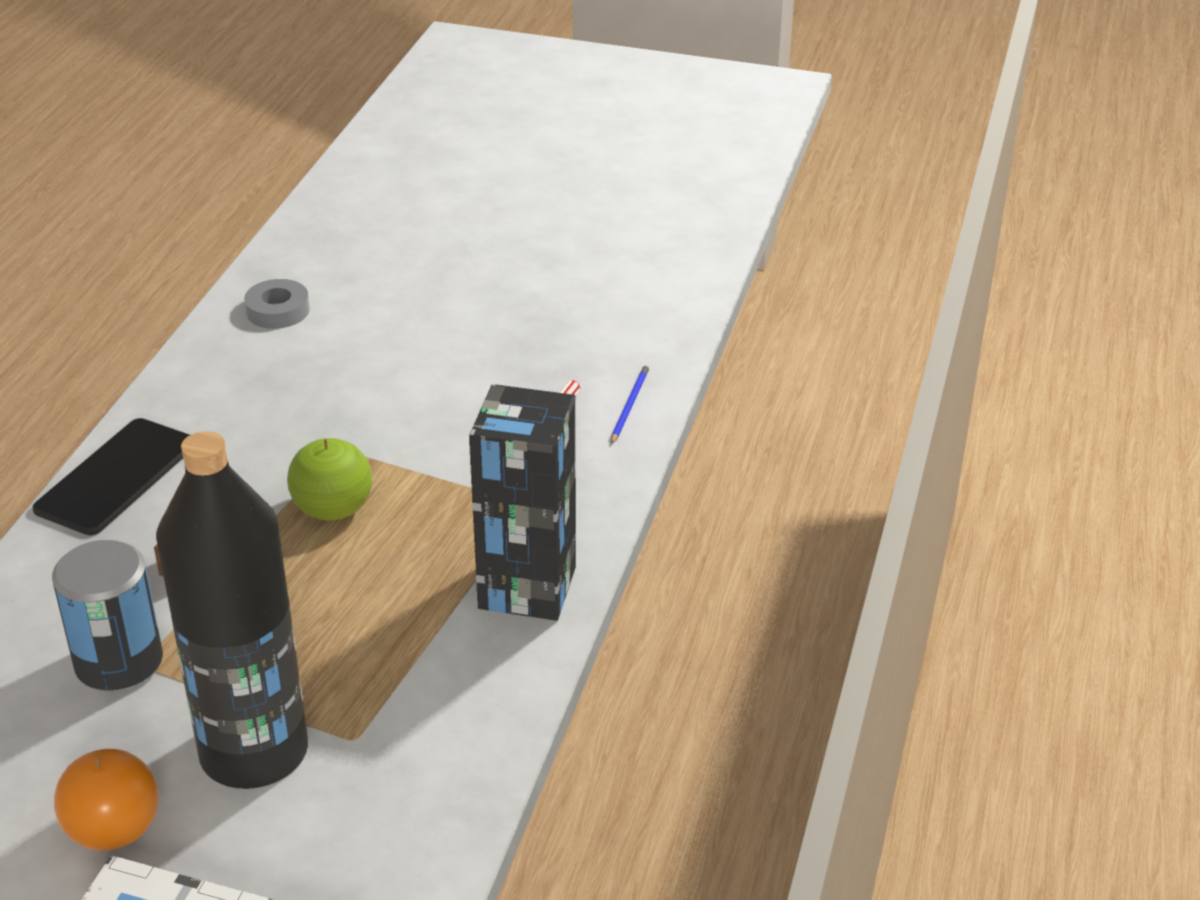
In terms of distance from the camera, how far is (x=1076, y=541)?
9.039ft

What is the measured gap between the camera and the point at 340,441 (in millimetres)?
1682

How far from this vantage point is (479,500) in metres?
1.53

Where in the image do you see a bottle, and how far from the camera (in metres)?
(232,621), 1.332 metres

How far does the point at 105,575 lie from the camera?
1.48 m

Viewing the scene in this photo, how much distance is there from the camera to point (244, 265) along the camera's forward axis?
2.04 m

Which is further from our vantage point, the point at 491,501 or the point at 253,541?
the point at 491,501

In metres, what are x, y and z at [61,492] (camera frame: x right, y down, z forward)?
(-0.506, 0.040, 1.718)

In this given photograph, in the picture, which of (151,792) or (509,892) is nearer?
(151,792)

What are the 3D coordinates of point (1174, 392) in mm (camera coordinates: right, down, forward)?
(960, -96, 3053)

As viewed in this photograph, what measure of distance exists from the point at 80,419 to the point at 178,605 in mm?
1743

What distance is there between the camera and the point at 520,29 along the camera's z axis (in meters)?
4.13

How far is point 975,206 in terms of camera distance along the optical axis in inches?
74.10

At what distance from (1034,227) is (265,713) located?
2414 mm

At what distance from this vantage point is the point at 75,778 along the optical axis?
1.36m

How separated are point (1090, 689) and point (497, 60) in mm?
1177

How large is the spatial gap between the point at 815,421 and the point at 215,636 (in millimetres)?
1775

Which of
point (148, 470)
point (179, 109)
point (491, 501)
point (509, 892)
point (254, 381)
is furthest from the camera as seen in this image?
point (179, 109)
